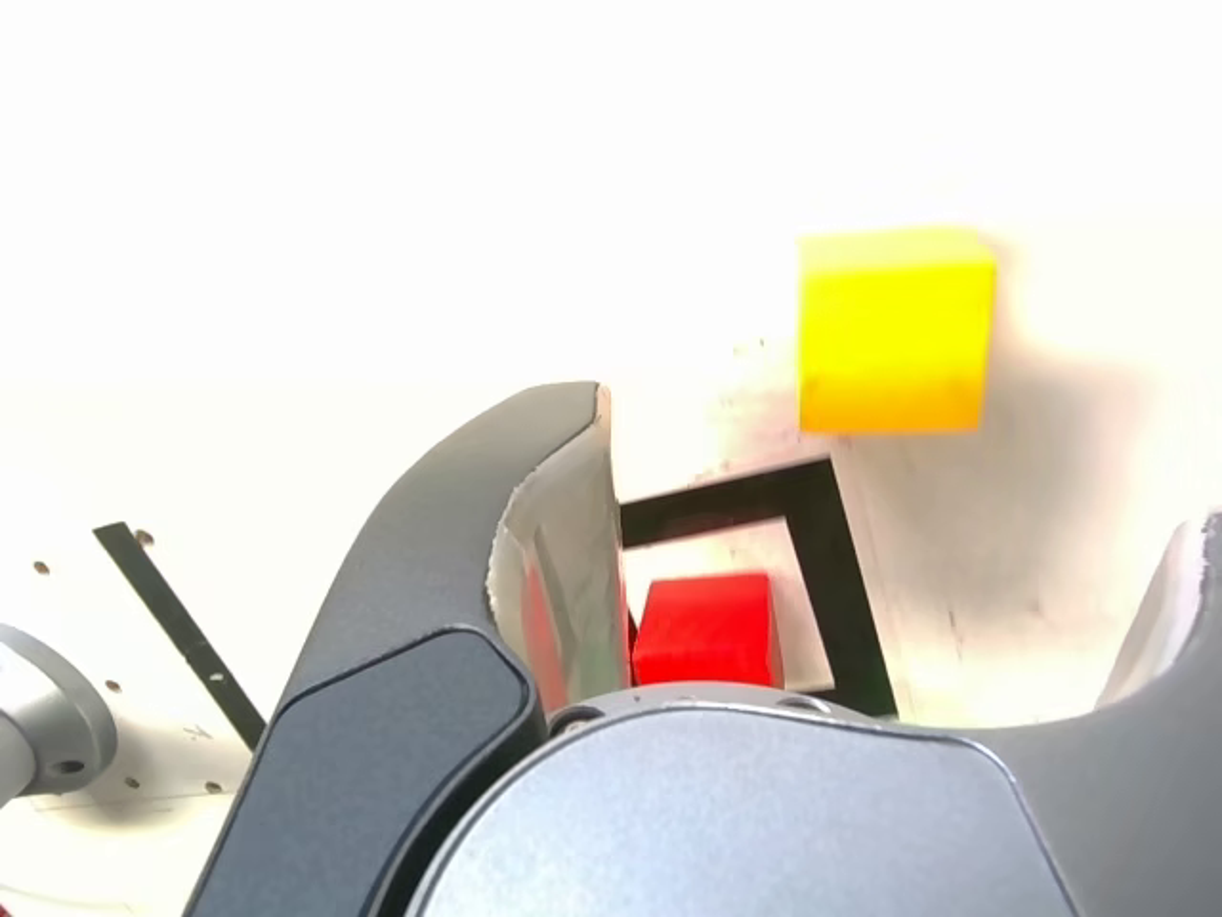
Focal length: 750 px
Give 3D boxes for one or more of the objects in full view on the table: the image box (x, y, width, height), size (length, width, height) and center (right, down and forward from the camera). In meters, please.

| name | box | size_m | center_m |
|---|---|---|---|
| yellow cube | [798, 227, 199, 207] | [0.041, 0.041, 0.040] | [0.067, -0.034, 0.185] |

